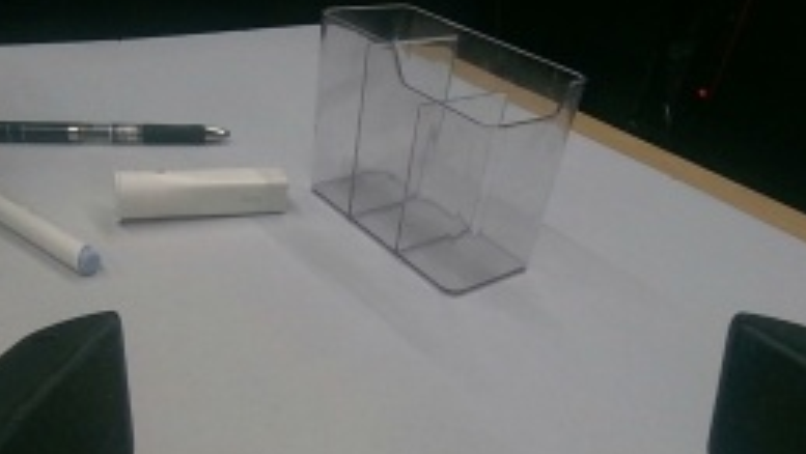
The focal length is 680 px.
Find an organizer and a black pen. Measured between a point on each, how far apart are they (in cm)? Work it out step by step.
Organizer: at (446, 107), depth ≈ 29.2 cm
Black pen: at (7, 132), depth ≈ 40.2 cm
Gap across the image ≈ 24.6 cm
Depth gap = 40.2 - 29.2 = 11.0 cm
Distance = √(gap across the image² + depth gap²) = √(24.6² + 11.0²) = 26.9 cm
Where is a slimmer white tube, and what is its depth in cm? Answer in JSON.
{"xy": [76, 253], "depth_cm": 30.1}
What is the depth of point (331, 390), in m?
0.266
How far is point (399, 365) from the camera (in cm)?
28.2
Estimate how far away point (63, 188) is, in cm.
36.9
